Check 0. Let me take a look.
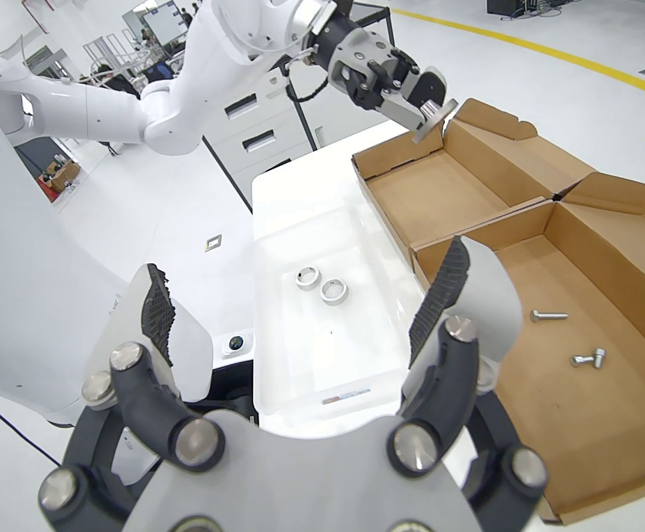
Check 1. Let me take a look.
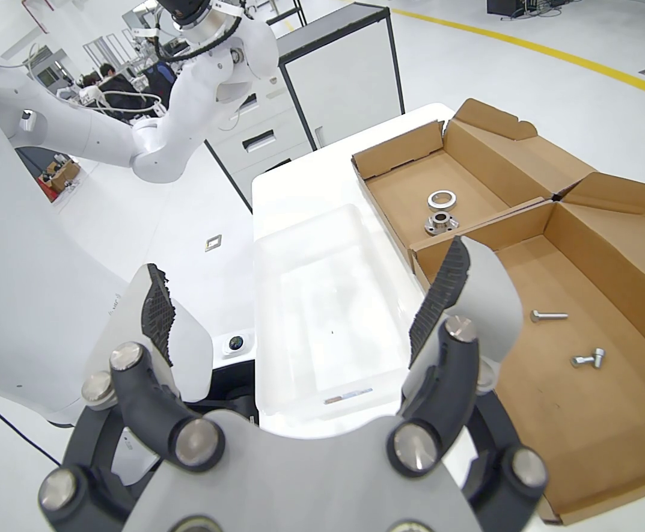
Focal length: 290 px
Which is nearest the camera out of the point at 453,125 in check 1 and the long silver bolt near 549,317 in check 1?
The long silver bolt near 549,317 in check 1
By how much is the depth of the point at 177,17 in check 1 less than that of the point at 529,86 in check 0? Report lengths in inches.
63.3 in
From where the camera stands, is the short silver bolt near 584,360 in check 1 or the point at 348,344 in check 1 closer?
The short silver bolt near 584,360 in check 1
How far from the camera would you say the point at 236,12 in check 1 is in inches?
12.7 in
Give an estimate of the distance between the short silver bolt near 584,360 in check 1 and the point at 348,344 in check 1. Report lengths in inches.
11.4 in
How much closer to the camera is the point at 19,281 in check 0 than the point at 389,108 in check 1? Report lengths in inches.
29.7 in
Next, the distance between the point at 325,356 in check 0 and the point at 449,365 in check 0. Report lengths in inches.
15.5 in
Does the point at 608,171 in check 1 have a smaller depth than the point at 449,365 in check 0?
No
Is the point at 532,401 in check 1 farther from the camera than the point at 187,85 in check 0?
No
